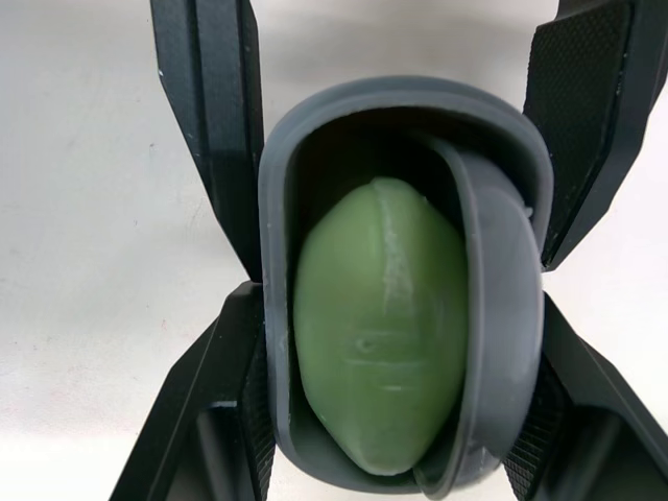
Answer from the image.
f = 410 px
Point 30,236 is at a depth of thirteen centimetres.
From the lens, point 18,276 is about thirteen centimetres away.
The segment joining point 340,440 and point 240,158 has a length of five centimetres.
From the lens, point 240,158 is about seven centimetres away.
Relative to the camera, point 280,341 sits at a depth of six centimetres.
The estimated depth of point 340,440 from the camera is six centimetres.
